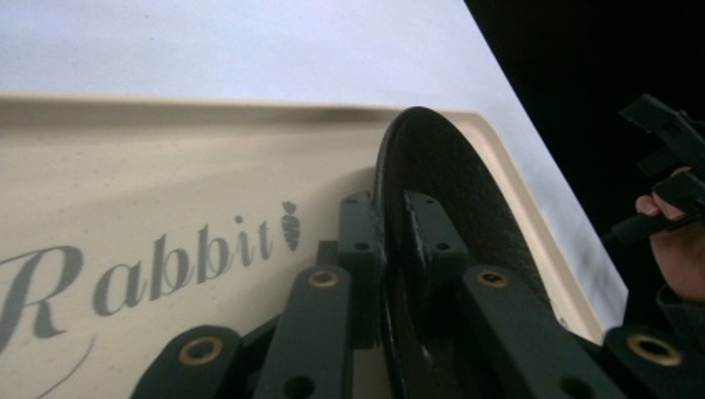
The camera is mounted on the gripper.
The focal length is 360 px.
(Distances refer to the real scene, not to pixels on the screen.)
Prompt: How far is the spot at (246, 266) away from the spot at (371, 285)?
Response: 5.8 cm

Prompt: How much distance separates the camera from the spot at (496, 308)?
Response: 6.3 cm

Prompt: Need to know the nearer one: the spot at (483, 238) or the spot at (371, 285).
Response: The spot at (371, 285)

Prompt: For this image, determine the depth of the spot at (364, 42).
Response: 25.6 cm

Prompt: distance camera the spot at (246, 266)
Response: 12.2 cm

